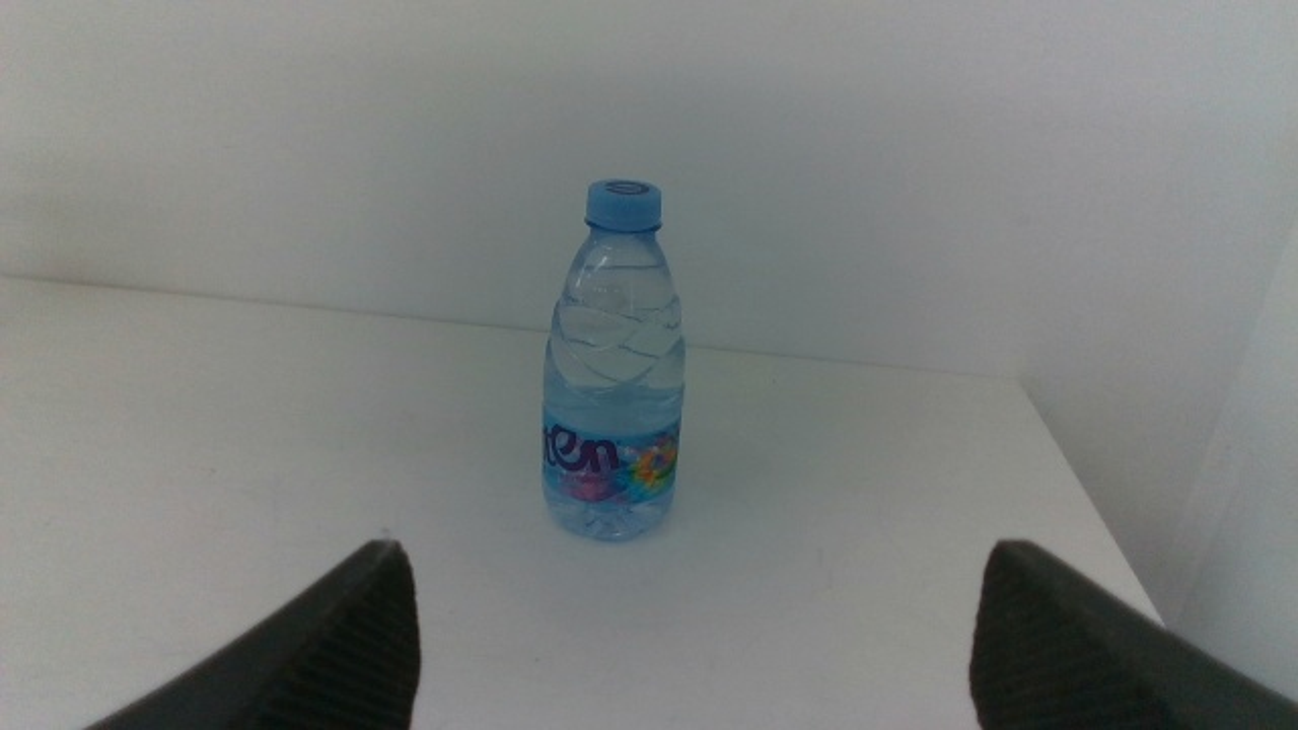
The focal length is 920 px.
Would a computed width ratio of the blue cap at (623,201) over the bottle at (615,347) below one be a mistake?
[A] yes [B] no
B
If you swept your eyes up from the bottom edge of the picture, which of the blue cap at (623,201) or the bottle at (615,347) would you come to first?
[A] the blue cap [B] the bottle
B
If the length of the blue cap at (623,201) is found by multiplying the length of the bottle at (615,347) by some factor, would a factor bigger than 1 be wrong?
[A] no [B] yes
B
